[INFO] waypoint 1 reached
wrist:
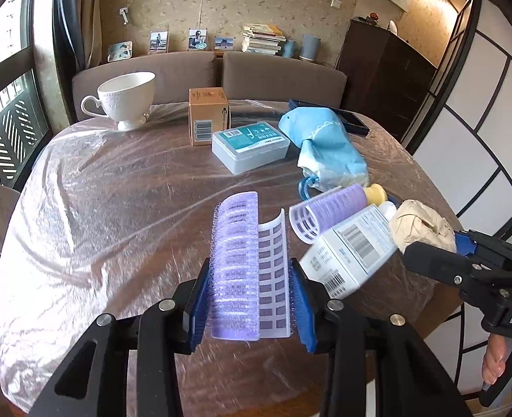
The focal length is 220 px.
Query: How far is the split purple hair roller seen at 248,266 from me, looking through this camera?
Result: ~9.7 cm
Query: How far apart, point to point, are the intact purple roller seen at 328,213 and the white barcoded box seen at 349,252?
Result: ~3.7 cm
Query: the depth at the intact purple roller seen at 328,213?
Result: ~15.4 cm
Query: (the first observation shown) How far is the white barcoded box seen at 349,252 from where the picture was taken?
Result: ~12.6 cm
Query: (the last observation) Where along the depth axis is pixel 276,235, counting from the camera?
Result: ~10.9 cm
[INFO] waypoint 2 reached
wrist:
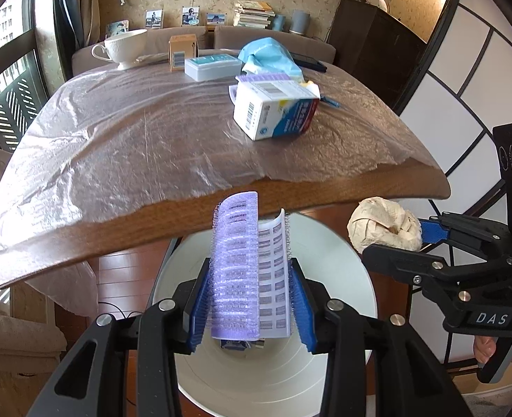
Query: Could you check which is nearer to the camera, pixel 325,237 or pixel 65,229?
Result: pixel 65,229
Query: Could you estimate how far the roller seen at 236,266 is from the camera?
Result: ~9.9 cm
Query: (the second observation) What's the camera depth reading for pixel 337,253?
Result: ~25.8 cm
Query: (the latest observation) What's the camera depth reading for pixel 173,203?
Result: ~14.6 cm
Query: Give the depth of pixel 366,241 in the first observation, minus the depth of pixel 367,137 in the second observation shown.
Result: -11.7 cm
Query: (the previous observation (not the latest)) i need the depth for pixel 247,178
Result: ~21.9 cm
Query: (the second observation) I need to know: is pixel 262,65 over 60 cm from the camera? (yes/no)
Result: no
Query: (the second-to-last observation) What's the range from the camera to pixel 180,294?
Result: ~7.9 cm
